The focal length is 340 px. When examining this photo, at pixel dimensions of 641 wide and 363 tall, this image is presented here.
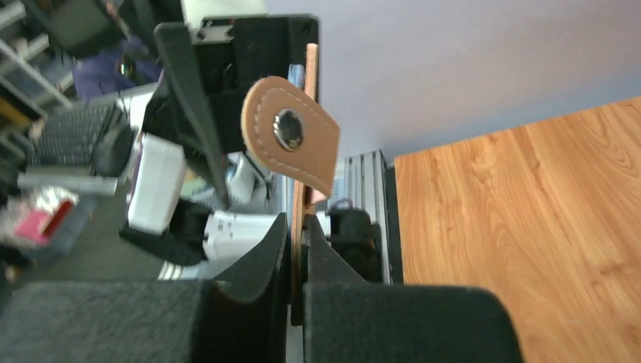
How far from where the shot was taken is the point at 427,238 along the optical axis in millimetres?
608

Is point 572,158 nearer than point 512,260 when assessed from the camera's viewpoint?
No

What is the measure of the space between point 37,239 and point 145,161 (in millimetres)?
3296

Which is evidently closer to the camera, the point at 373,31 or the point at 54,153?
the point at 373,31

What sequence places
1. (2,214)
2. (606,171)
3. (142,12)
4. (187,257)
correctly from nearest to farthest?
(142,12)
(187,257)
(606,171)
(2,214)

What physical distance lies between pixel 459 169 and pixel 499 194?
97 mm

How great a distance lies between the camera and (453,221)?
0.608 m

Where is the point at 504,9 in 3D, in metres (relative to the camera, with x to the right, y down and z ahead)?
(0.308, -0.288, 0.564)

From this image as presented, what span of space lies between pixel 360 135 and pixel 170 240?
0.469 m

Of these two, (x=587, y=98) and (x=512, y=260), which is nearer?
(x=512, y=260)

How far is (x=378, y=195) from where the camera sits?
0.725m

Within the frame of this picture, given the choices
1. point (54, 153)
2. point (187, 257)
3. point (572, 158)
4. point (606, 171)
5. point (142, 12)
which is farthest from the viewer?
point (54, 153)

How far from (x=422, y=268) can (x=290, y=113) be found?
0.525 m

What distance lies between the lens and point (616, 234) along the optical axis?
1.600 ft

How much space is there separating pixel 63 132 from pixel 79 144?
11.3cm

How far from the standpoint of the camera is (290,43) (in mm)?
236

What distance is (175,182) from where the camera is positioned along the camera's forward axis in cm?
41.9

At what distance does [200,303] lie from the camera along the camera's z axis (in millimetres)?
33

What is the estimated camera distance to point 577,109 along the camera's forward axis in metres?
0.667

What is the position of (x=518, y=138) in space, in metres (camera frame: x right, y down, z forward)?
(0.387, -0.085, 0.665)

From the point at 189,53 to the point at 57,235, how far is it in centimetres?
354.8

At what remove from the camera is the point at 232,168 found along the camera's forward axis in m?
0.859

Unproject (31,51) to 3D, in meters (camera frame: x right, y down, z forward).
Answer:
(-2.856, -1.282, 3.230)
